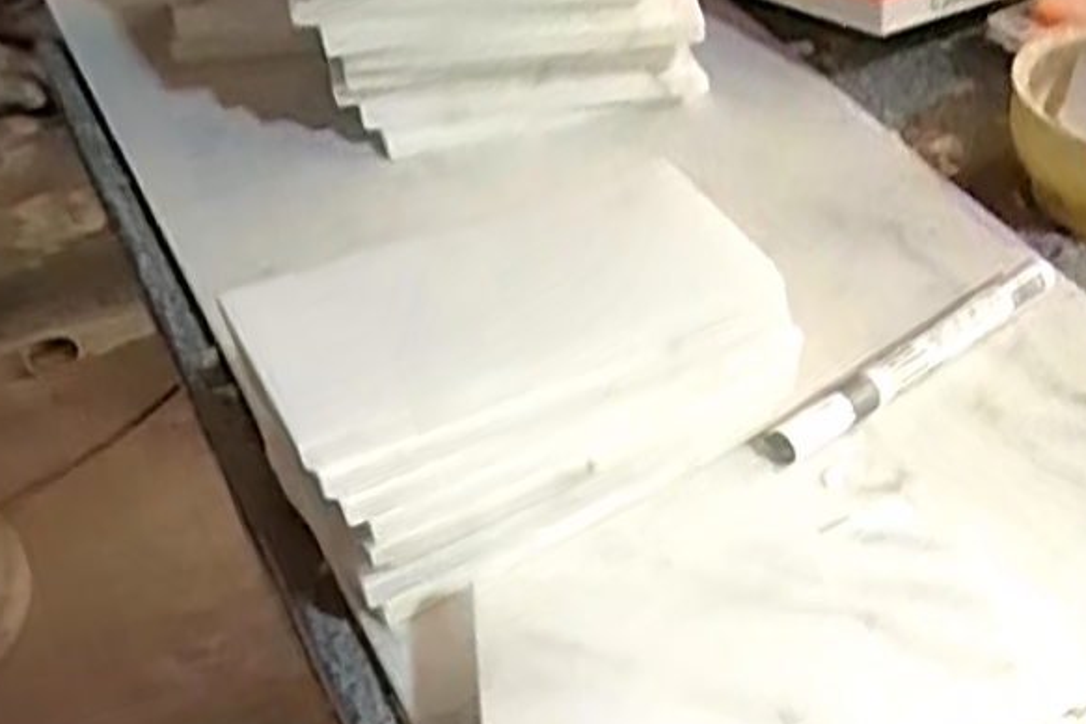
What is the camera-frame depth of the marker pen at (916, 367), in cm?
48.0
